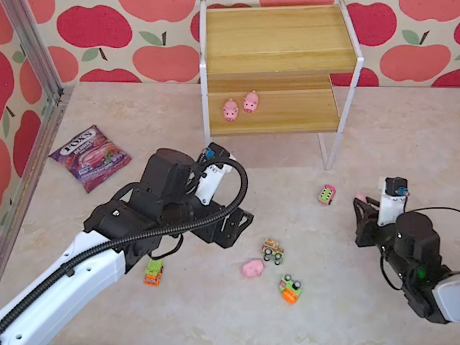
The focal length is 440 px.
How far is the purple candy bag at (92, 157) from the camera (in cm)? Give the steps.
Opposite edges: (74, 175), (109, 139)
True size ~ 11.8 cm
Apparent size = sqrt((109 - 74)**2 + (175 - 139)**2) = 50 px
Depth = focal length * true size / apparent size = 440 * 11.8 / 50 = 103.8 cm
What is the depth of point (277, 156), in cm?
108.8
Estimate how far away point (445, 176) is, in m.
1.059
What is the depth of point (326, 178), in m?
1.054
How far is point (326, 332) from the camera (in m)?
0.831
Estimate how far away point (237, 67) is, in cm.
80.4
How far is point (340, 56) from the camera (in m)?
0.831
